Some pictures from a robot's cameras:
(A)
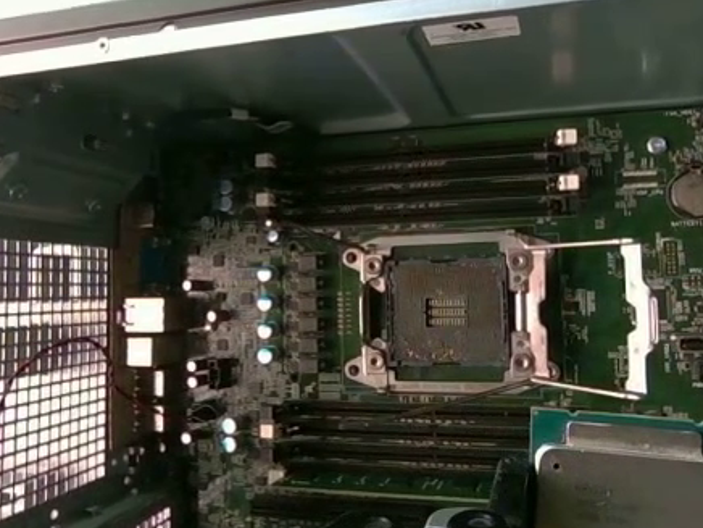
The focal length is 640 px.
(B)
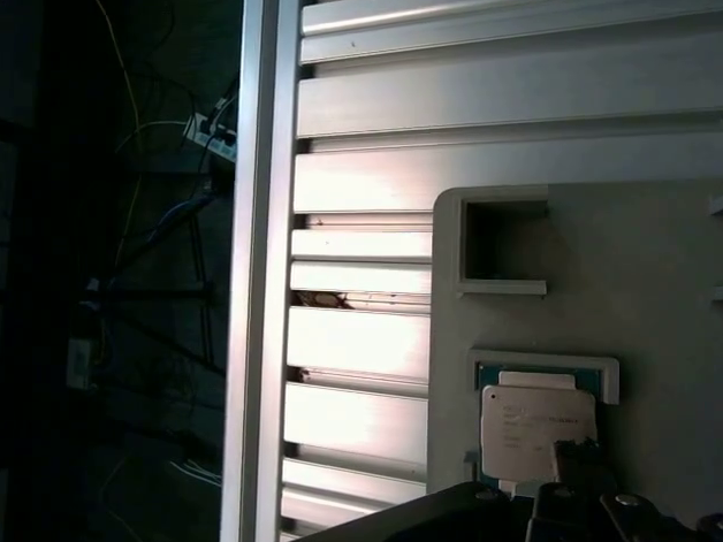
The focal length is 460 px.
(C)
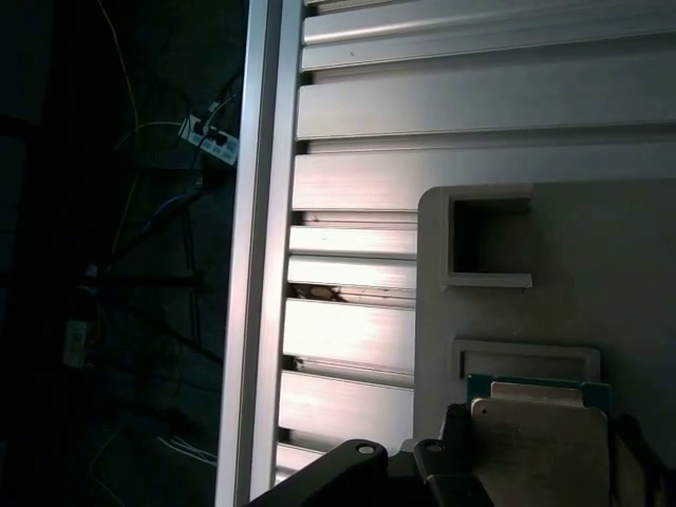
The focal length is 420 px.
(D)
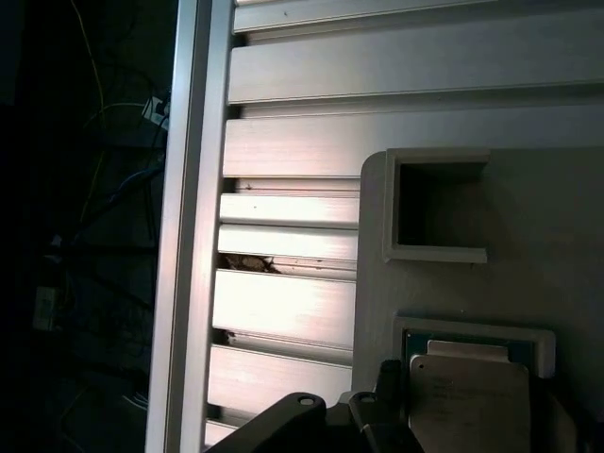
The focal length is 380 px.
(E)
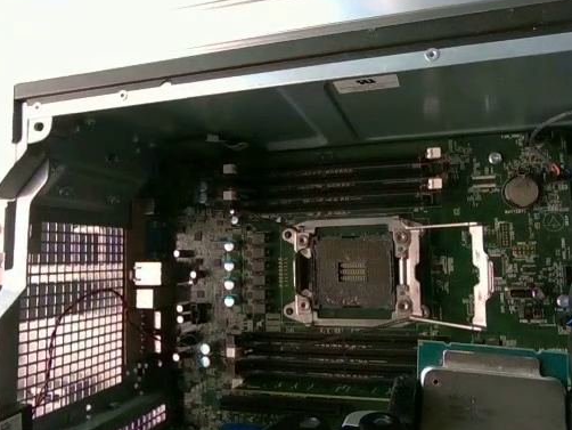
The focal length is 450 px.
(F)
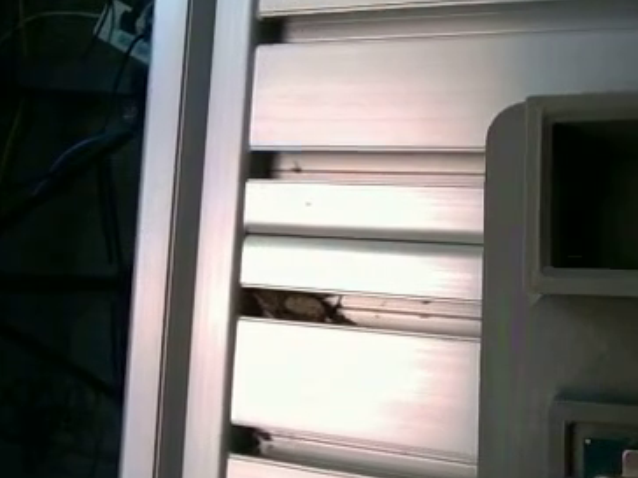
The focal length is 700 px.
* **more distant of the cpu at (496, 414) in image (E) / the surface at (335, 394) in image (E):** surface at (335, 394) in image (E)
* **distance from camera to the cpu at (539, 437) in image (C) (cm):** 12
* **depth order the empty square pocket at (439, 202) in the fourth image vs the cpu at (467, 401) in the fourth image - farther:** empty square pocket
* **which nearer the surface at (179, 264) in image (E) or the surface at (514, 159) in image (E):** surface at (514, 159) in image (E)
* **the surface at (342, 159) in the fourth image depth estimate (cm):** 19
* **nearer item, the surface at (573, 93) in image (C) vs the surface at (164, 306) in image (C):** surface at (573, 93) in image (C)
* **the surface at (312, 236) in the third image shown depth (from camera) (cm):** 24
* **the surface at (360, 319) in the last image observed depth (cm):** 21
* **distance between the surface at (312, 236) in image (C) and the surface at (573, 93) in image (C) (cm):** 15
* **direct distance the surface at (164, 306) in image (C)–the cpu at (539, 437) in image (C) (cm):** 124
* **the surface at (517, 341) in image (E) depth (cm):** 29
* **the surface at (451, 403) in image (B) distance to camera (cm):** 17
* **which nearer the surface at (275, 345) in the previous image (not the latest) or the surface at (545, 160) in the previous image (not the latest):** surface at (545, 160) in the previous image (not the latest)
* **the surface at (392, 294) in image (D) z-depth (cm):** 16
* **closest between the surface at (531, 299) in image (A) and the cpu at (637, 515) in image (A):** cpu at (637, 515) in image (A)
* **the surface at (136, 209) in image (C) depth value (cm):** 127
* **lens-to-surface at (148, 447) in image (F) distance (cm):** 22
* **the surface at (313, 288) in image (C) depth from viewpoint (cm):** 24
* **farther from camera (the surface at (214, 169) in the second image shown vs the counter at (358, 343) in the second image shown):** surface at (214, 169) in the second image shown
